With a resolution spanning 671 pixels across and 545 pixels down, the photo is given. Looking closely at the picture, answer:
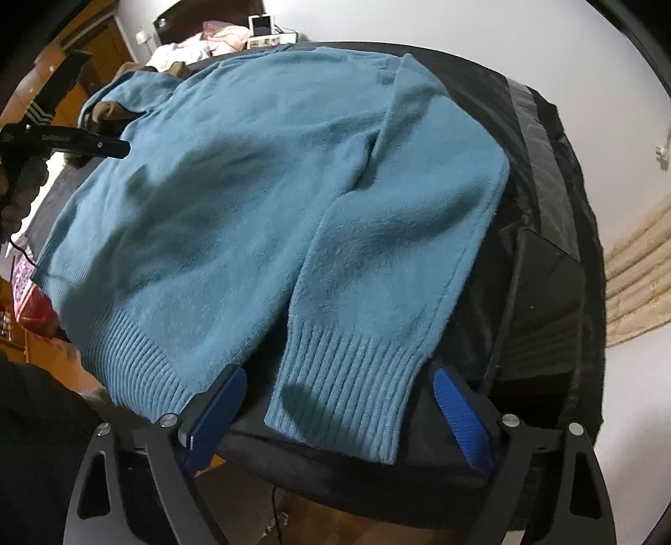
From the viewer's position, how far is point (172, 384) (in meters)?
0.117

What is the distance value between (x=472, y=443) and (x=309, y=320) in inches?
3.42

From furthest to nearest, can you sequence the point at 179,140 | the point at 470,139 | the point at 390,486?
the point at 179,140 → the point at 470,139 → the point at 390,486

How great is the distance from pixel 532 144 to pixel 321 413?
318 millimetres

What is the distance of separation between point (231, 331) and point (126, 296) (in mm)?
107

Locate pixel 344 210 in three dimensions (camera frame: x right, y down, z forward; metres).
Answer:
(0.003, -0.043, 0.130)

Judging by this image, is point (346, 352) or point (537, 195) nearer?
point (346, 352)

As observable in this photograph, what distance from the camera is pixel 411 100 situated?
157 mm

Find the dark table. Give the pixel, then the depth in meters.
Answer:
[541,294], 0.125 meters

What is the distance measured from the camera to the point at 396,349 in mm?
113

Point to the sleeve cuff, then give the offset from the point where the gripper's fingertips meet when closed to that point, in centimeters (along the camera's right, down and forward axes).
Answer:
[344,390], offset (0.1, 0.8, -1.8)

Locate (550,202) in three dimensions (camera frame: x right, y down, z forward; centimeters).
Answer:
(18.2, -7.7, 15.5)

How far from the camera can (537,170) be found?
0.556 ft

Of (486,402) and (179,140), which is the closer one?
(486,402)

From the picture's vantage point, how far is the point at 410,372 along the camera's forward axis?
10.9 centimetres

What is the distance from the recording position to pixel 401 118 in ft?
0.513

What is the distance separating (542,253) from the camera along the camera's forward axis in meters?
0.135

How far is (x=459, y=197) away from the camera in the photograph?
0.134m
